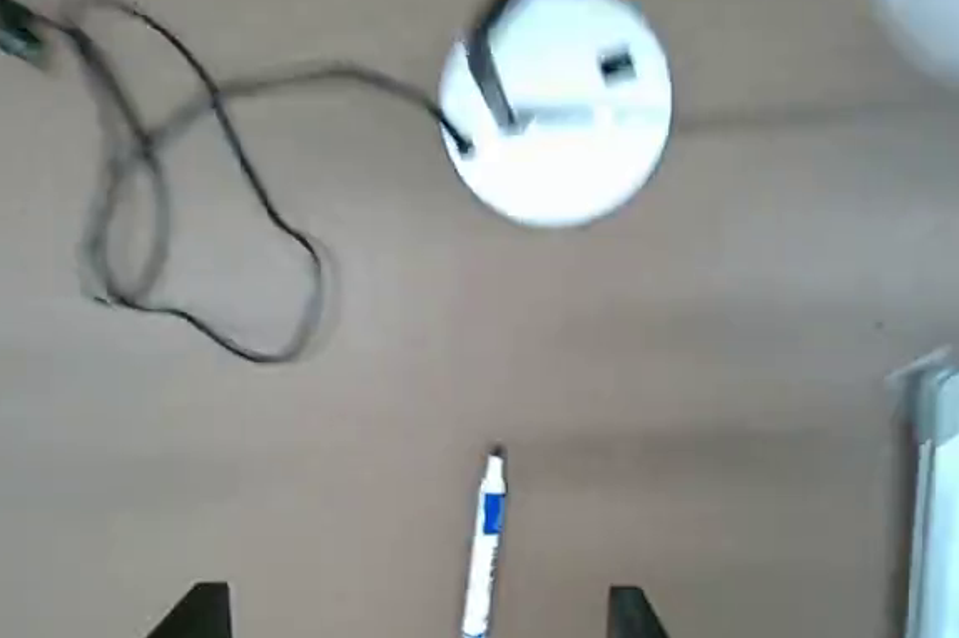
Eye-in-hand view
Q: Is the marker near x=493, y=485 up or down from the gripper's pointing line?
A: Down.
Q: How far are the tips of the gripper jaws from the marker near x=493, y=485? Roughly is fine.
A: Roughly 28cm.
